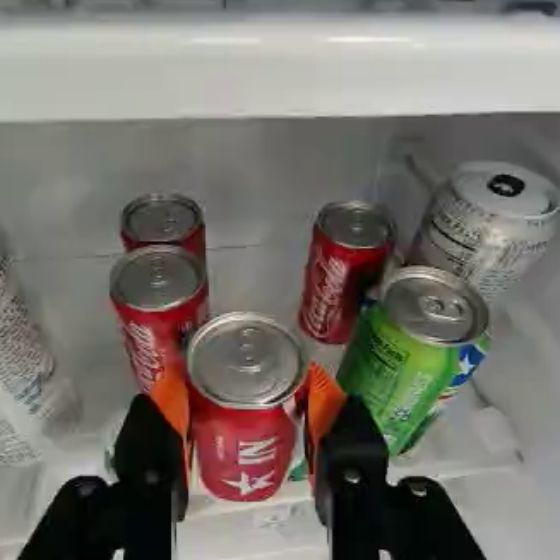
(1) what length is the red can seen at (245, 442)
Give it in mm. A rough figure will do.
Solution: 82 millimetres
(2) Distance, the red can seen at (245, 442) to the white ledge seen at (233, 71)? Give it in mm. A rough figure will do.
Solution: 125 millimetres
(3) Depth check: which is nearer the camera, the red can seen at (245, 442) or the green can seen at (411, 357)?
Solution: The red can
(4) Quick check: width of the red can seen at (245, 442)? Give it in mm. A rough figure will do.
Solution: 43 millimetres
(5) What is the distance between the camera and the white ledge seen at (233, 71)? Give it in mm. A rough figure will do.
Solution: 77 millimetres
